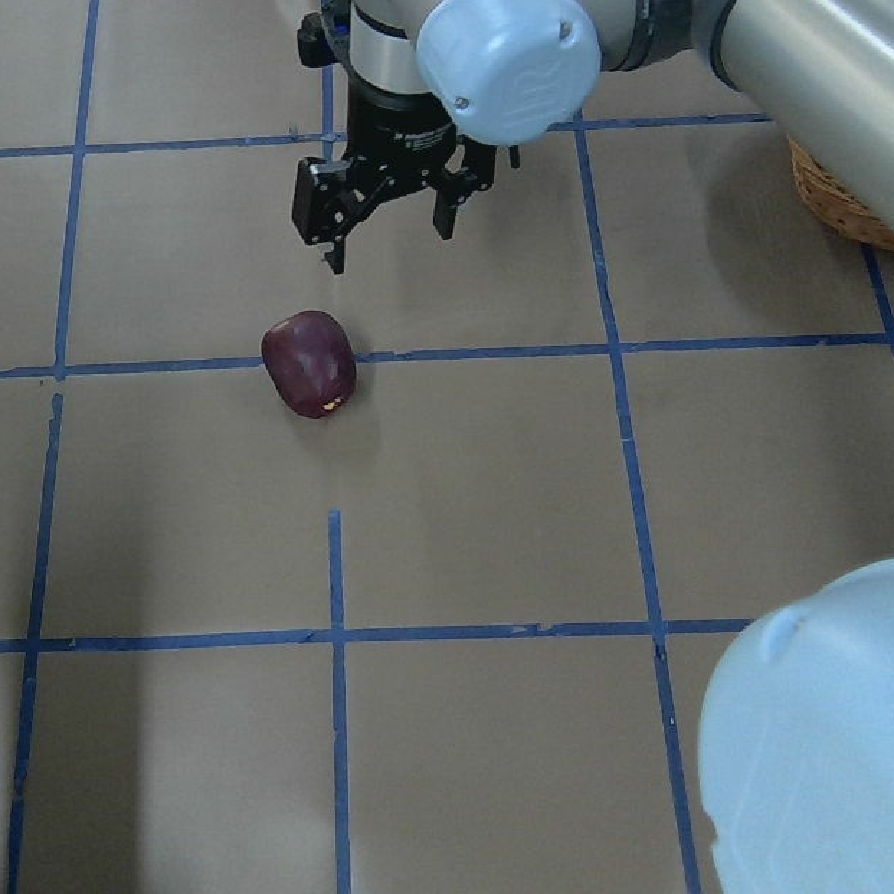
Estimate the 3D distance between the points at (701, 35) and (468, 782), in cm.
53.4
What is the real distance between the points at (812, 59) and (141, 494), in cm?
59.7
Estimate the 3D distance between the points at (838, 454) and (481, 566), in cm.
31.3
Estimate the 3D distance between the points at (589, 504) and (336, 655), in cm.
24.0
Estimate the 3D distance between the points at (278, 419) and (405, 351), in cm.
12.7
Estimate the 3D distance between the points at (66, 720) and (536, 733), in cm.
35.5
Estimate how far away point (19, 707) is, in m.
0.776
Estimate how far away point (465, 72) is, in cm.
45.8
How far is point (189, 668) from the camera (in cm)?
77.9
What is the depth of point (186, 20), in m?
1.052
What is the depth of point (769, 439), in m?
0.833
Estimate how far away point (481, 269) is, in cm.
91.2
